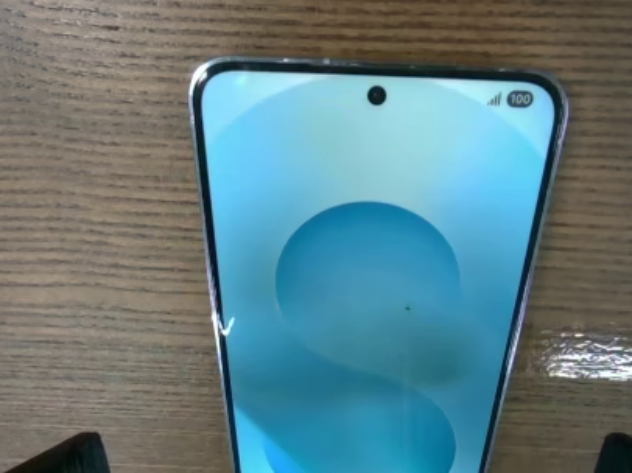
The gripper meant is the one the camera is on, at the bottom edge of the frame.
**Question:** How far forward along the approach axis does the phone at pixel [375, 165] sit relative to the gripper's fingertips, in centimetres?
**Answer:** 2.9

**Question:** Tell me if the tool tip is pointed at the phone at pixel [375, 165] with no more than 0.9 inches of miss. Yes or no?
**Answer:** No

